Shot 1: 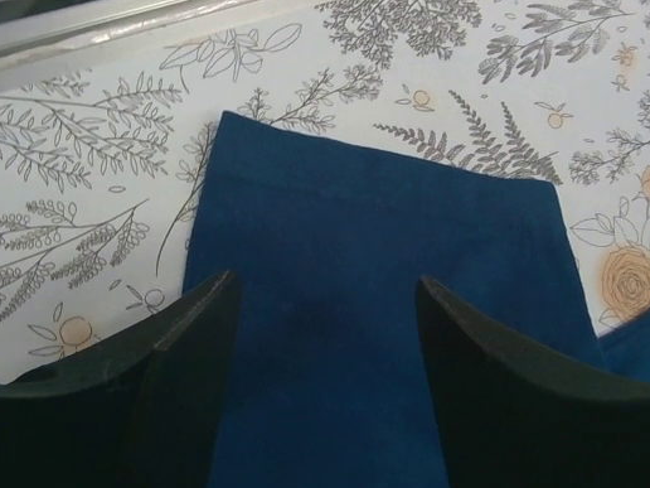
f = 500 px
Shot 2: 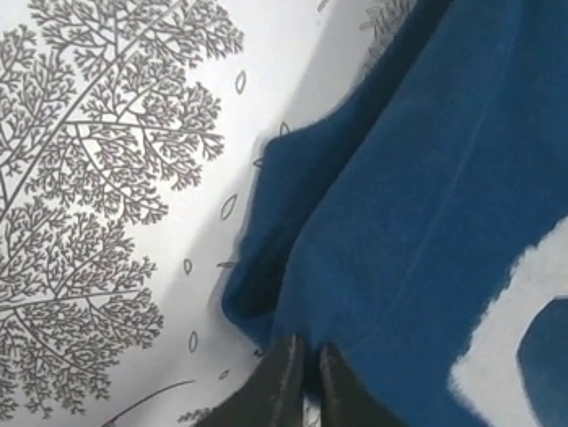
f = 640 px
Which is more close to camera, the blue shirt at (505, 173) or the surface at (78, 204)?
The surface at (78, 204)
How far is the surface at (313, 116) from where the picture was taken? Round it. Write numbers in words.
Nineteen centimetres
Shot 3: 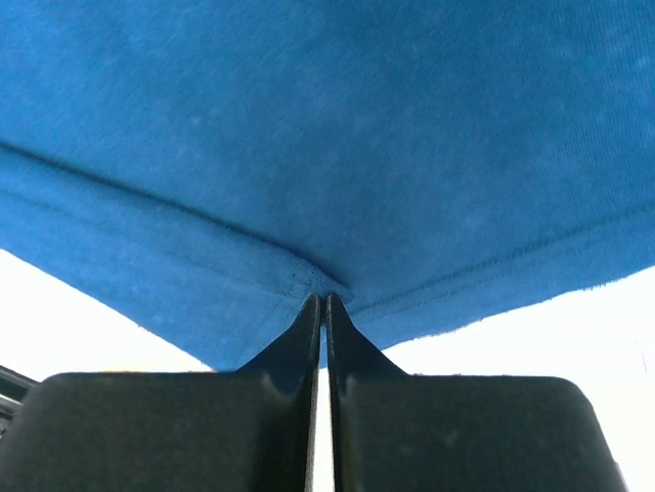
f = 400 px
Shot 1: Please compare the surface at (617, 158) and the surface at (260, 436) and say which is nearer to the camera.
The surface at (260, 436)
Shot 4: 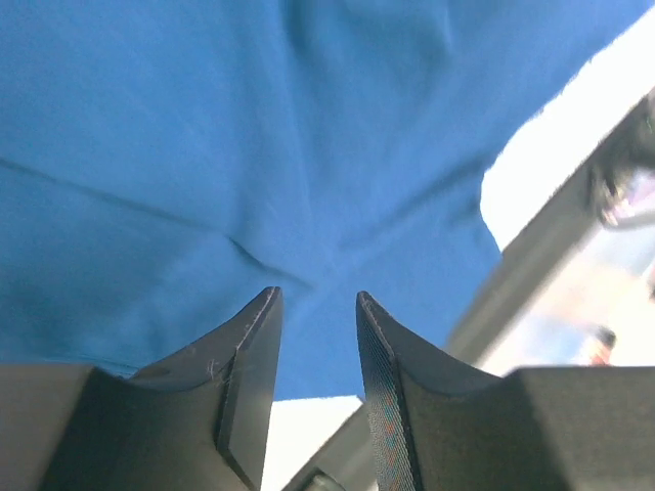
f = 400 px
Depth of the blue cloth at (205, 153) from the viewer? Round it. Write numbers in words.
Seventeen centimetres
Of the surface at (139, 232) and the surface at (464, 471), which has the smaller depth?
The surface at (464, 471)
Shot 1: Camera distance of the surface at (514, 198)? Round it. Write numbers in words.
Twenty-three centimetres
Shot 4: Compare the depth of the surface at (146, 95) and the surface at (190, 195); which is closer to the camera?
The surface at (146, 95)
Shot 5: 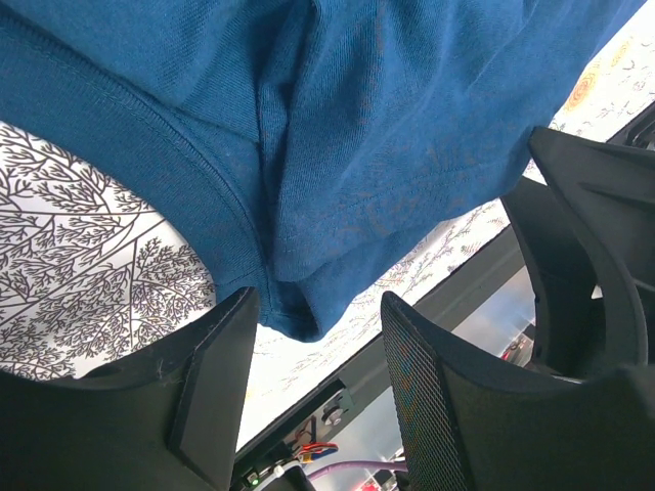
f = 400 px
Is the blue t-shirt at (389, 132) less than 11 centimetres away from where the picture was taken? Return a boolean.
False
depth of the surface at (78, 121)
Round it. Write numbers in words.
Ten centimetres
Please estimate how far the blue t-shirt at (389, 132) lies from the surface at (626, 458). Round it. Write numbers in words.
Thirteen centimetres
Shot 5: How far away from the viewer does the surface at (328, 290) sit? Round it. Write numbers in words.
Eighteen centimetres
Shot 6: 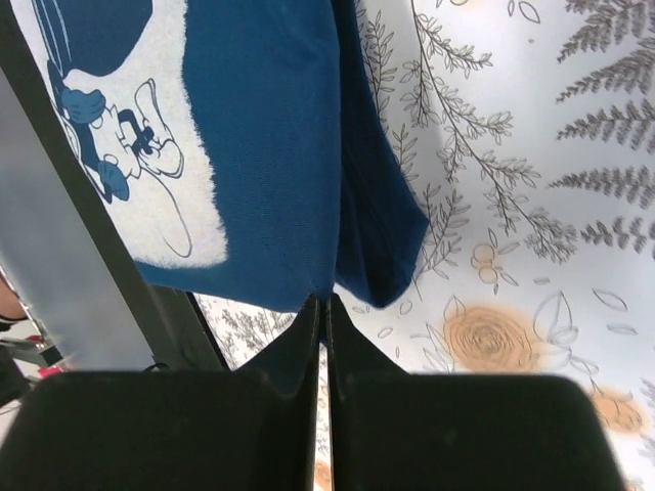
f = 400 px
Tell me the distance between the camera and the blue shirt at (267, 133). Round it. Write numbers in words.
Seventeen centimetres
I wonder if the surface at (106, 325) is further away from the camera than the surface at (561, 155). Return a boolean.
True
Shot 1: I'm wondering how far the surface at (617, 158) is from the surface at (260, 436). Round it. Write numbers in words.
Twenty-two centimetres
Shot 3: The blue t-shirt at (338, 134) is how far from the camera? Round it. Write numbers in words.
Eleven centimetres
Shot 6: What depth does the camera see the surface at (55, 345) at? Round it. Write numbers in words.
Seventy centimetres
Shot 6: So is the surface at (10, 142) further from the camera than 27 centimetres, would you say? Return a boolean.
True
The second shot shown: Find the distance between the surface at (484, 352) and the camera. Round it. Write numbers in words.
Twenty centimetres
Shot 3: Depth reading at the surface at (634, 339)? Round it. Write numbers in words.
Sixteen centimetres
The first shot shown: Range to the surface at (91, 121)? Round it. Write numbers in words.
Nineteen centimetres
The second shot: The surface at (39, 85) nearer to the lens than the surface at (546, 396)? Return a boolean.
True
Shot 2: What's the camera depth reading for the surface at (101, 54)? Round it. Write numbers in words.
Fifteen centimetres
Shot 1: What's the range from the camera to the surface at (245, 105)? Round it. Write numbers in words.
Twenty centimetres
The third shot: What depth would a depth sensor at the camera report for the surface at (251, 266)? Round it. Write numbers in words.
Fifteen centimetres
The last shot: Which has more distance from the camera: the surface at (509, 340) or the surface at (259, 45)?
The surface at (509, 340)
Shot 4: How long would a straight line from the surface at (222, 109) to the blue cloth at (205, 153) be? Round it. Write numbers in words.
Two centimetres
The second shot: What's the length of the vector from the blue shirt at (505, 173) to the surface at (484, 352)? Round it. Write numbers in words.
Six centimetres
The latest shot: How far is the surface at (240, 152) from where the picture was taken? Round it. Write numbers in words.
Eighteen centimetres
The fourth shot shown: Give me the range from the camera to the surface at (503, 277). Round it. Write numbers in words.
Forty centimetres
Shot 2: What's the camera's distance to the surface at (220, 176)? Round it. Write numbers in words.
Seventeen centimetres
